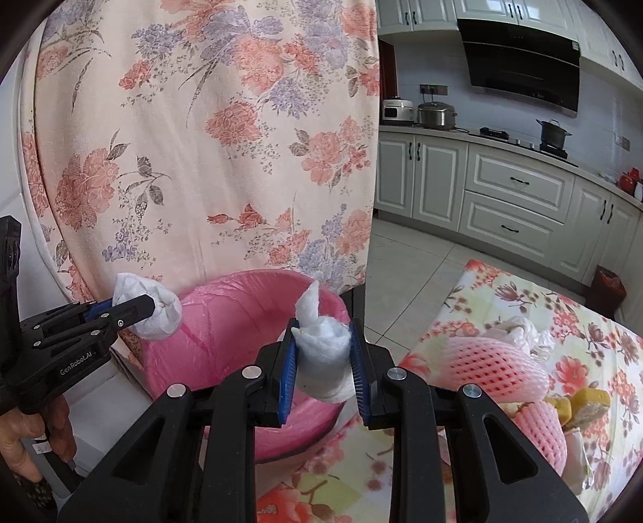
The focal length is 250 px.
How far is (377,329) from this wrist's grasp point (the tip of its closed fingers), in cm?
102.4

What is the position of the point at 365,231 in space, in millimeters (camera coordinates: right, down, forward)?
(114, -92, 648)

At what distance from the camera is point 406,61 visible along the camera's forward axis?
61.09 inches

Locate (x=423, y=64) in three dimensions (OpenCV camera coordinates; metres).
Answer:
(0.861, -1.724, 1.472)

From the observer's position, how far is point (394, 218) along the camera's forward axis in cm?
191.2

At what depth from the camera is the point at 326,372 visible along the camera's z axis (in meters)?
0.105

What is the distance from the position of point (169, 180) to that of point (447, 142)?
1.583 metres

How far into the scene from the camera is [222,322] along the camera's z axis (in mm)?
348

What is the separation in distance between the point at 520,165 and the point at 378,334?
1278 millimetres

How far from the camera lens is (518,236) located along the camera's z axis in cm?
121.7

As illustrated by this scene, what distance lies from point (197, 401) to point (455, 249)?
5.858 ft

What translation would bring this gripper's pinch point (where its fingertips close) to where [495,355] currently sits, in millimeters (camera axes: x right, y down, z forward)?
(157, 45, 47)

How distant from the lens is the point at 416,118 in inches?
64.68

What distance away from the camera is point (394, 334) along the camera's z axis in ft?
3.459

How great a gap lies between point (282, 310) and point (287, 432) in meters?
0.213

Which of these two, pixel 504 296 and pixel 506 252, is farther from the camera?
pixel 506 252

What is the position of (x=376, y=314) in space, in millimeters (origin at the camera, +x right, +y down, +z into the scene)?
(261, 232, 1171)

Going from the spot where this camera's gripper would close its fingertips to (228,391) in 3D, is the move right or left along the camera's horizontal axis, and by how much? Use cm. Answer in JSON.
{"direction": "left", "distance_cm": 3.0}

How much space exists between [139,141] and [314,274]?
43.2 cm

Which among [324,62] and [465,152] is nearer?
[324,62]

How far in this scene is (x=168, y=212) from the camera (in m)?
0.296

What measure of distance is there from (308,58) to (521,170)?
139.1cm

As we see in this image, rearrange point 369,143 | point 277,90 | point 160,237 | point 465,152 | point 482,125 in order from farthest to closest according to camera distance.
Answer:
point 482,125, point 465,152, point 369,143, point 277,90, point 160,237

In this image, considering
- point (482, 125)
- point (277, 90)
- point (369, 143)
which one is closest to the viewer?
point (277, 90)

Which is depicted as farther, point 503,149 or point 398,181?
point 398,181

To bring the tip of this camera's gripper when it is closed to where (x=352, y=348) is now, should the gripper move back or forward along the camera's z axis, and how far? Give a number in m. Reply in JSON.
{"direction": "back", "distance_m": 0.025}

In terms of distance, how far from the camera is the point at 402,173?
1647mm
